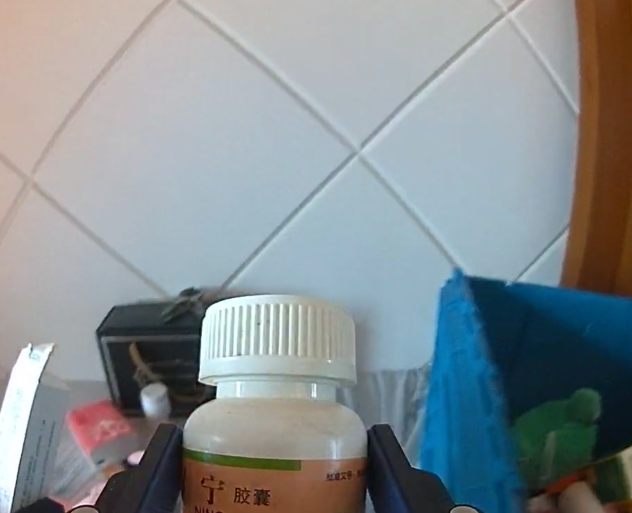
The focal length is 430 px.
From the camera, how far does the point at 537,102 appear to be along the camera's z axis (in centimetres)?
70.7

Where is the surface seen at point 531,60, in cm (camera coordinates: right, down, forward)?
(41.0, -38.4, 68.1)

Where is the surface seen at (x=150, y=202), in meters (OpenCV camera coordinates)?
(-0.275, -0.097, 0.679)

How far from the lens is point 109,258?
69.4 cm

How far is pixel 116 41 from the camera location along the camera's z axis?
0.59m

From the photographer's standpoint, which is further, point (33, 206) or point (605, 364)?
point (33, 206)

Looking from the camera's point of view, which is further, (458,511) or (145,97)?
(145,97)

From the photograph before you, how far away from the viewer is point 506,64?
0.68 meters

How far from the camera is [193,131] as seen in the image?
2.151ft

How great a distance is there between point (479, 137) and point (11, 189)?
844 mm

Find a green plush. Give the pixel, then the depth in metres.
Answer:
(561, 431), 0.380 metres

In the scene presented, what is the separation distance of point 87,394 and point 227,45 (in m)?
0.68

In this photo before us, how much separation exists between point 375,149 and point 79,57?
0.52 metres

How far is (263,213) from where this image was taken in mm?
710

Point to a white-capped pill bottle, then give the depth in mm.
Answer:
(275, 493), 74 mm

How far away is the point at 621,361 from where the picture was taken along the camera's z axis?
49.0 centimetres

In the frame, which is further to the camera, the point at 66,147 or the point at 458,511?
the point at 66,147

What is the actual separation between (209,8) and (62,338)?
663 mm

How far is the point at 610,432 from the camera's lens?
50.7 centimetres
